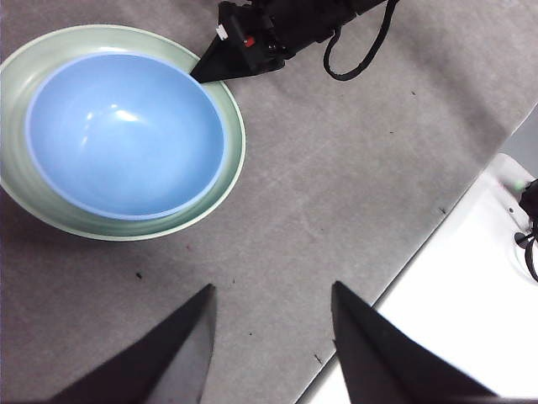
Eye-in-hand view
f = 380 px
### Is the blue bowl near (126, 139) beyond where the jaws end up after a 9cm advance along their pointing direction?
Yep.

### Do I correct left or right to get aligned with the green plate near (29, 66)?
Left.

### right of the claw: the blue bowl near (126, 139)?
Nope.

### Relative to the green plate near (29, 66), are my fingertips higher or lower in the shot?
Lower.

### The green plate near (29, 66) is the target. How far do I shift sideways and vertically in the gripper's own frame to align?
Left: 19.5cm, up: 6.5cm.

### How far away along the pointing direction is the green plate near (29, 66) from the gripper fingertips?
Approximately 21.5cm.

